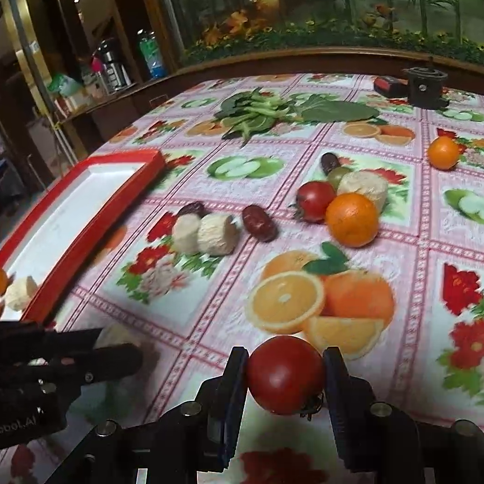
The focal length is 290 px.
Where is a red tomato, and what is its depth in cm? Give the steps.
Pixel: (285, 370)
Endpoints: (259, 346), (307, 399)
Size in the image = √((307 - 259)² + (399 - 346)²) = 72 px
True size ≈ 2.7 cm
Distance from the camera = focal length × true size / size in the image = 290 × 2.7 / 72 = 10.9 cm
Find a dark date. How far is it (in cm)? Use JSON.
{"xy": [257, 222], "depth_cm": 19.6}
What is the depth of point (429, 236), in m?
0.19
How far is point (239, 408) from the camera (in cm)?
8.7
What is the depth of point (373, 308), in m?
0.16
